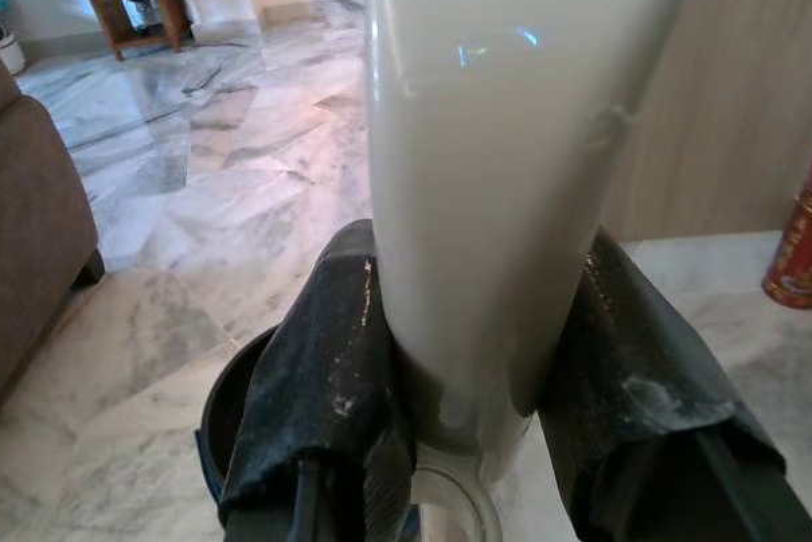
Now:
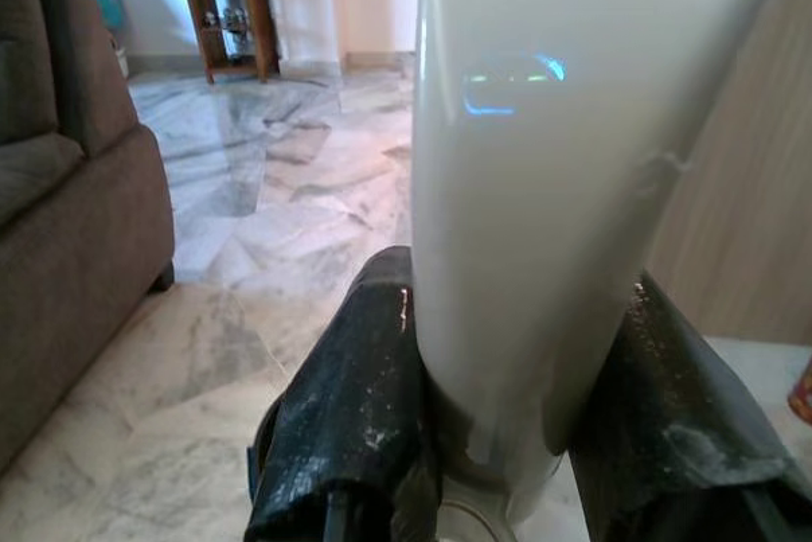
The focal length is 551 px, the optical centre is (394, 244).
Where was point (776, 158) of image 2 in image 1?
[727, 29]
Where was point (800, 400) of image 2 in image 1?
[774, 282]
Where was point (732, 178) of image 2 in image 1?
[683, 59]
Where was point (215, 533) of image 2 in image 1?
[184, 531]
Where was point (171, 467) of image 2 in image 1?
[126, 469]
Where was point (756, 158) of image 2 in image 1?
[706, 32]
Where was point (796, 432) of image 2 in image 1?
[772, 317]
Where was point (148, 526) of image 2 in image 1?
[107, 537]
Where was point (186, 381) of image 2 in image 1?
[131, 374]
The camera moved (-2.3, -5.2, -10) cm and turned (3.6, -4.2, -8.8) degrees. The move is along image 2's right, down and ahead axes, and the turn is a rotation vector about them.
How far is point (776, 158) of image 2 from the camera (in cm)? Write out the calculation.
Same point in image 1: (727, 29)
Lens distortion: small
Without the rotation = (727, 29) rotated by (-3.6, 4.2, 8.8) degrees = (805, 116)
Parallax in y = 116 - 158 = -42 px
Pixels from centre = 116 - 244 = -128 px
Depth = (focal length * move down - pixels from centre * move ahead) / parallax = (551 * (-5.2) - (-128) * (-10)) / (-42) = (-2865.2 - 1280) / (-42) = -4145.2 / (-42) = 98.7 cm
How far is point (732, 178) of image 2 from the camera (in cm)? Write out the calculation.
Same point in image 1: (683, 59)
Lens distortion: small
Without the rotation = (683, 59) rotated by (-3.6, 4.2, 8.8) degrees = (755, 140)
Parallax in y = 140 - 178 = -38 px
Pixels from centre = 140 - 244 = -104 px
Depth = (focal length * move down - pixels from centre * move ahead) / parallax = (551 * (-5.2) - (-104) * (-10)) / (-38) = (-2865.2 - 1040) / (-38) = -3905.2 / (-38) = 102.8 cm
